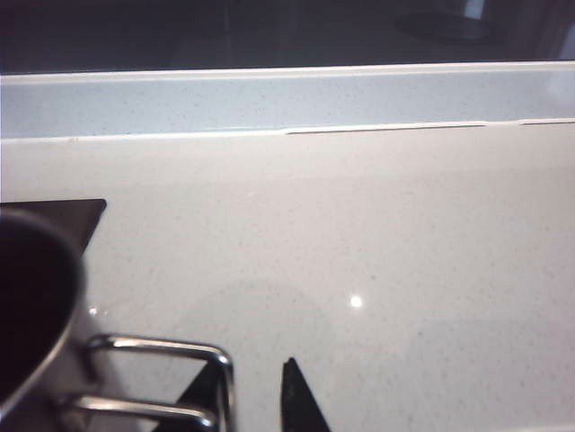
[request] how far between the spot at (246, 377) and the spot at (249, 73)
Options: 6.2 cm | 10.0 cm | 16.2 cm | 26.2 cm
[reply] 26.2 cm
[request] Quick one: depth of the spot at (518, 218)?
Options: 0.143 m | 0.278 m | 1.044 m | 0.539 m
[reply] 0.278 m
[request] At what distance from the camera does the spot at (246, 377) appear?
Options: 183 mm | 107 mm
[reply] 183 mm
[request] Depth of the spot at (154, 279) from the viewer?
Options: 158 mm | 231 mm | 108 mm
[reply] 231 mm
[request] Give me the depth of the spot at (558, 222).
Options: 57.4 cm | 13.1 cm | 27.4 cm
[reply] 27.4 cm
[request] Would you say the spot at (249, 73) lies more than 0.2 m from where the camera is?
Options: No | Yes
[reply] Yes
